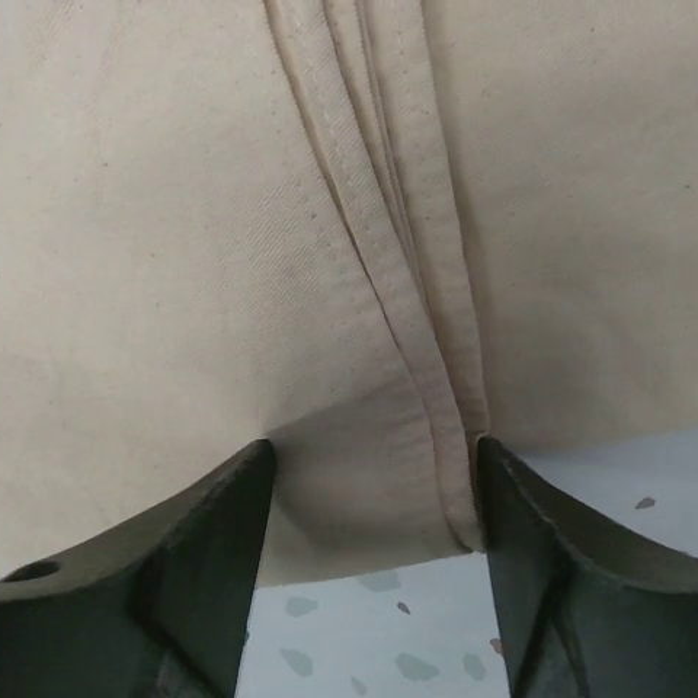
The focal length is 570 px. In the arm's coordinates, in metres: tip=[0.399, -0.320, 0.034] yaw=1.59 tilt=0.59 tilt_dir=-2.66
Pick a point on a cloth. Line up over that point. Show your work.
Cloth: pixel (231, 221)
Going straight down, the gripper lands at: (376, 447)
Offset right in the picture: about -0.037 m
Offset up in the picture: about 0.057 m
Picture right, in the arm's axes = (cos(yaw), sin(yaw)) = (cos(1.59), sin(1.59)) = (-0.019, 1.000)
Picture up, in the arm's axes = (-sin(yaw), cos(yaw)) = (-1.000, -0.019)
Move = offset right * picture right + offset up * picture up = -0.037 * (-0.019, 1.000) + 0.057 * (-1.000, -0.019) = (-0.056, -0.038) m
New position = tip + move = (0.399, -0.320) + (-0.056, -0.038) = (0.343, -0.358) m
Length of the move = sqrt((-0.056)^2 + (-0.038)^2) = 0.068 m
Lined up to begin with (within 0.02 m)? 0.068 >= 0.02, so no
